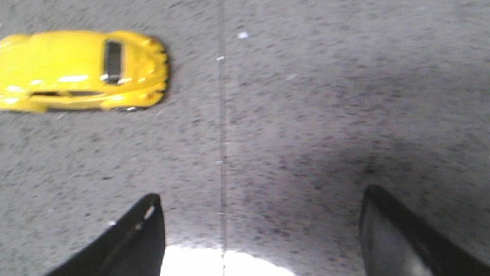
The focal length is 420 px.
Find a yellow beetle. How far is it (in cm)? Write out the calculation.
Location: (63, 69)
Opposite edges: (77, 30), (79, 108)
Span in the image = √((79 − 77)² + (108 − 30)²) = 78 px
Physical span ≈ 4.5 cm
Distance from the camera = focal length × physical span / span in the image = 420 × 4.5 / 78 = 24.2 cm
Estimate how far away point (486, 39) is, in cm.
24.7
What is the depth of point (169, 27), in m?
0.274
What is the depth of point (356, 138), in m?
0.245
